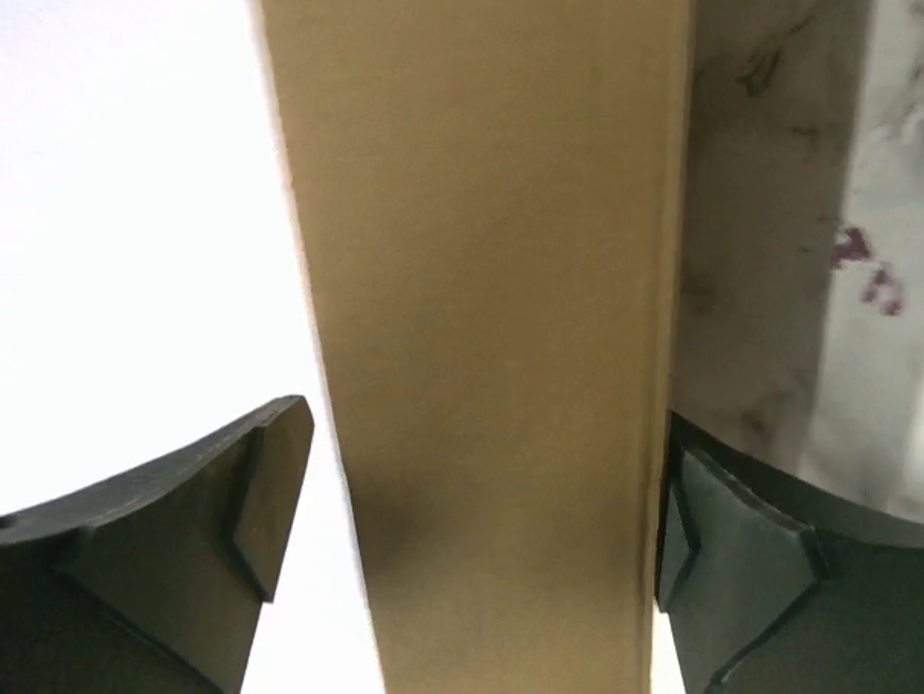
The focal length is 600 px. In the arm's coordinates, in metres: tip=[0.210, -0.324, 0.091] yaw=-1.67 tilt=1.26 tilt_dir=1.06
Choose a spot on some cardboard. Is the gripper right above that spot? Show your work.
Cardboard: pixel (482, 115)
Where the gripper would land: (716, 360)
Offset right in the image ≈ 0.027 m (measured in the arm's xy plane; from this camera angle, the point appears left of the landing spot)
Offset up in the image ≈ 0.073 m
Image right, in the arm's axes = (cos(yaw), sin(yaw)) = (cos(-1.67), sin(-1.67)) = (-0.099, -0.995)
Image up, in the arm's axes = (-sin(yaw), cos(yaw)) = (0.995, -0.099)
Move = offset right × image right + offset up × image up = 0.027 × (-0.099, -0.995) + 0.073 × (0.995, -0.099) = (0.070, -0.034) m
Goal = tip + move = (0.210, -0.324) + (0.070, -0.034) = (0.280, -0.358) m
Distance to move = √(0.070² + (-0.034)²) = 0.078 m
Lined up (within 0.02 m)? 0.078 ≥ 0.02, so no
